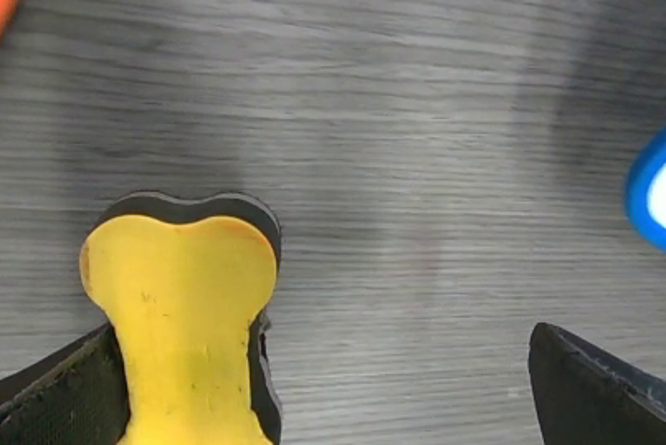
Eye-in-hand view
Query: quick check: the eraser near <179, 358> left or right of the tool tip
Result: Left
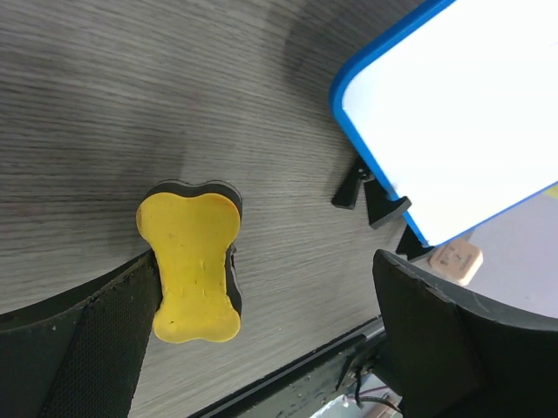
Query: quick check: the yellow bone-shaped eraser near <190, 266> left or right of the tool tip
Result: Left
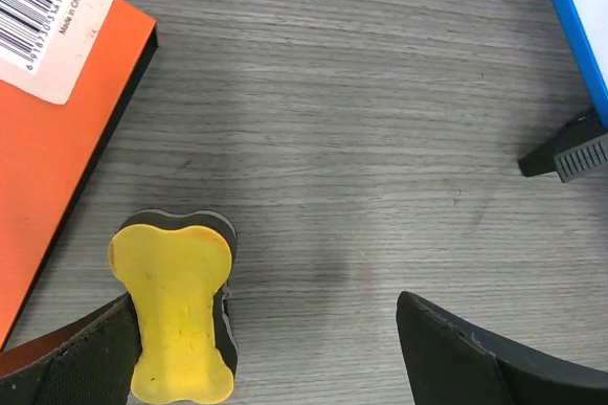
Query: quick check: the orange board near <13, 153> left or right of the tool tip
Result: Left
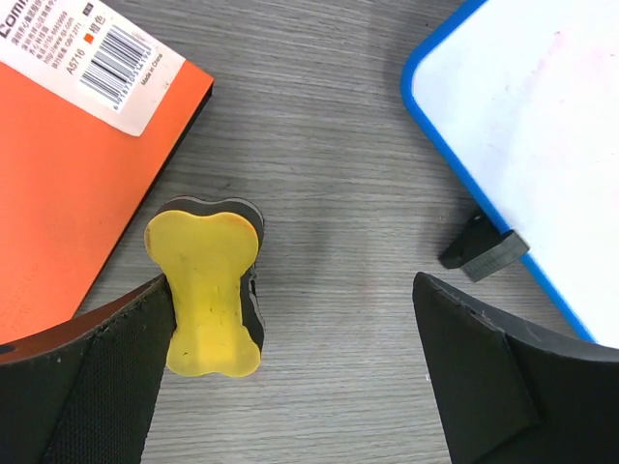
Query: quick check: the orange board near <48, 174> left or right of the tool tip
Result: Left
